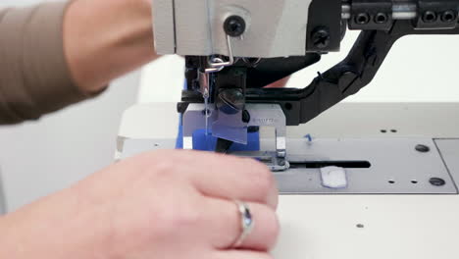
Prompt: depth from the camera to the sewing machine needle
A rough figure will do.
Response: 0.56 m

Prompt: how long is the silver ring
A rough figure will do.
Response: 0.02 m

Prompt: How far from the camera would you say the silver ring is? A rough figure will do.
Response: 0.44 m

